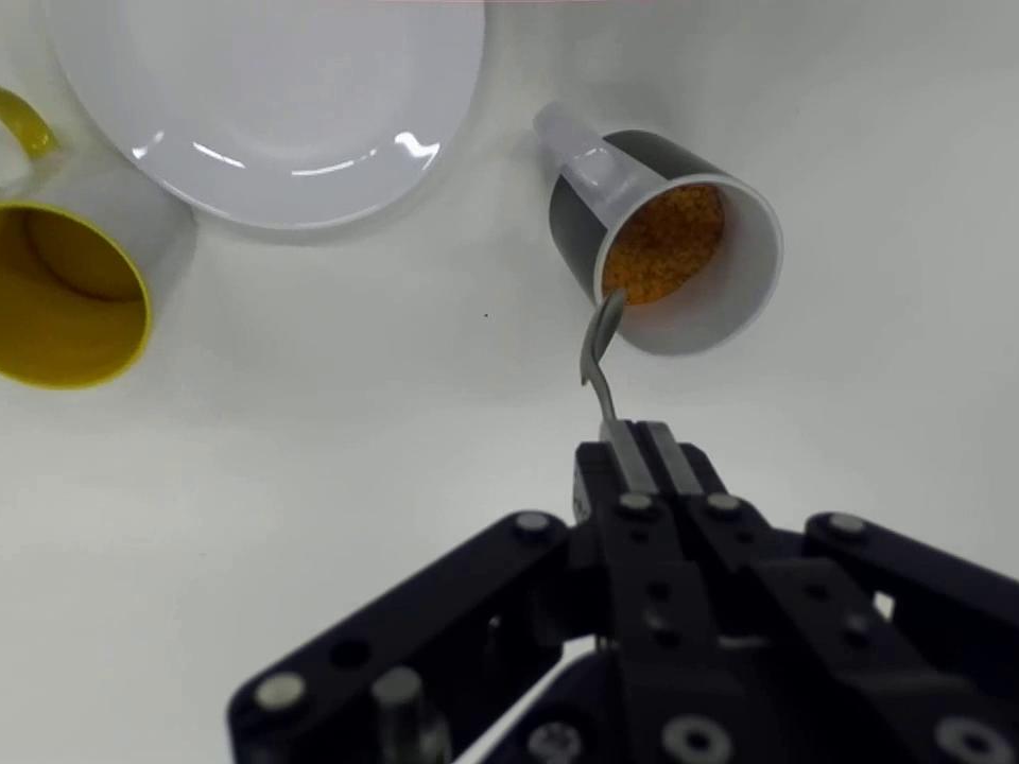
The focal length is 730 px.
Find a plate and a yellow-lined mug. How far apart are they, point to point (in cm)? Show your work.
Plate: pixel (279, 104), depth: about 35.7 cm
Yellow-lined mug: pixel (58, 256), depth: about 37.8 cm
Difference across the image: about 14.0 cm
Depth difference = 37.8 - 35.7 = 2.1 cm
Total distance = sqrt(difference across the image^2 + depth difference^2) = sqrt(14.0^2 + 2.1^2) = 14.2 cm
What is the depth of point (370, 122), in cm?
36.8
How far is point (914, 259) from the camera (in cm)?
46.4
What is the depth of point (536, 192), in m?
0.403
